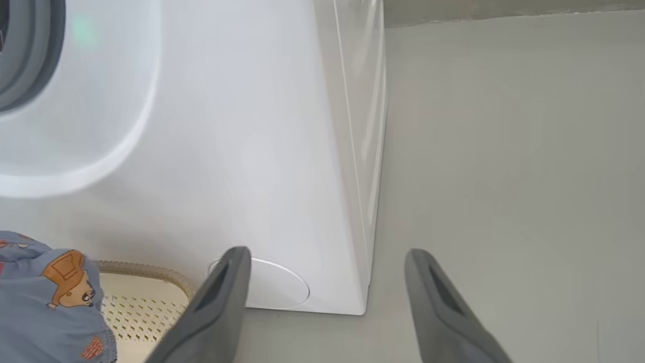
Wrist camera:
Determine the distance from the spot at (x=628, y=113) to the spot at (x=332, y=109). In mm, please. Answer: 585
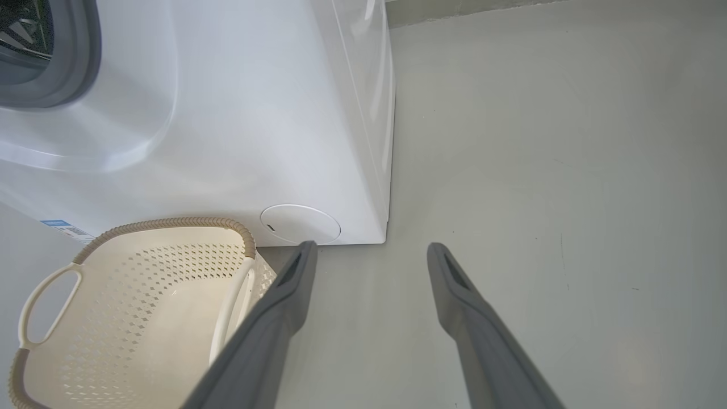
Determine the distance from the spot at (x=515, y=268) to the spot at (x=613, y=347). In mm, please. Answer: 122
